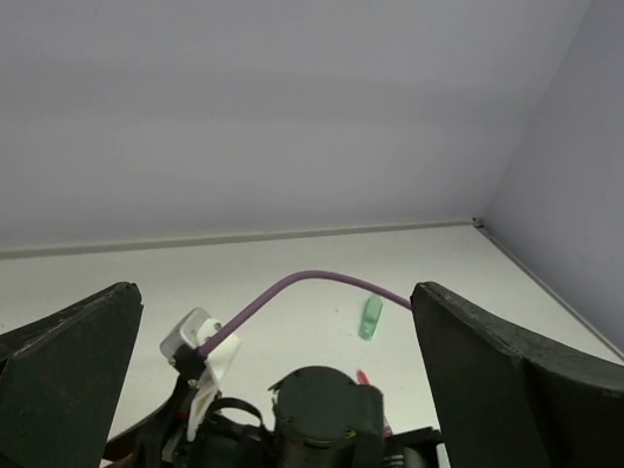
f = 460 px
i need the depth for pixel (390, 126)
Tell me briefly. Estimated at 0.849 m.
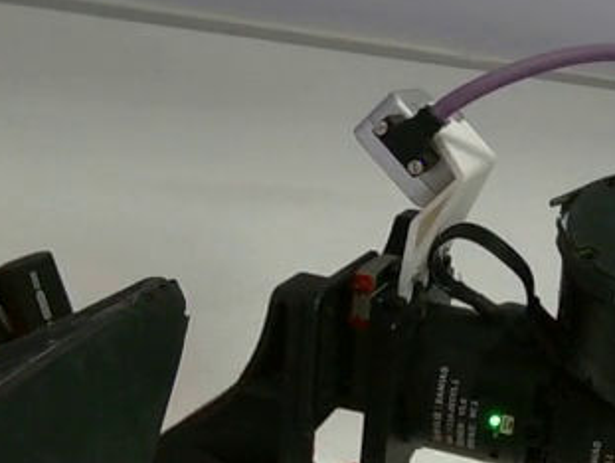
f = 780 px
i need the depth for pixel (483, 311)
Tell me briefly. Estimated at 0.279 m.
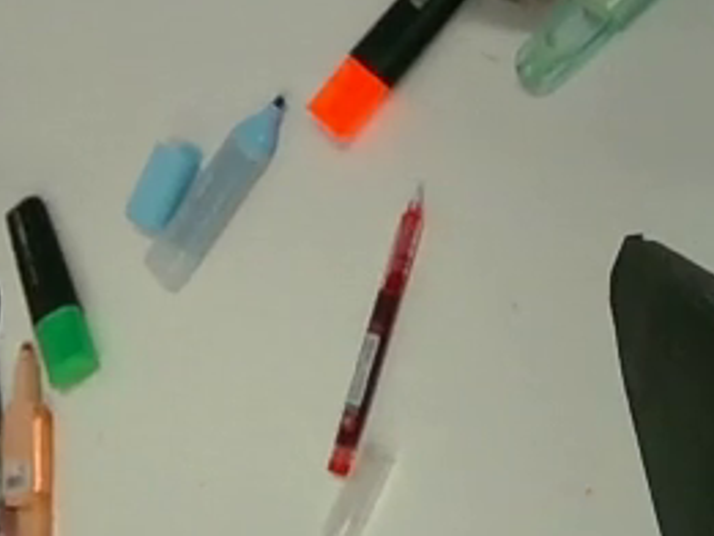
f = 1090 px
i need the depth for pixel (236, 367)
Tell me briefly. Estimated at 0.488 m.
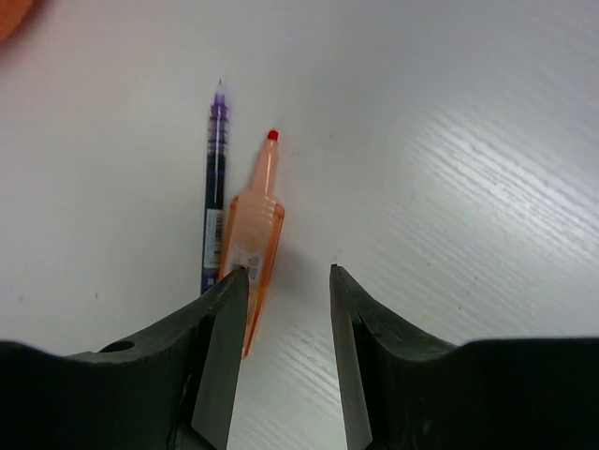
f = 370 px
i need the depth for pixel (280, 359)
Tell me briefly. Estimated at 0.191 m.
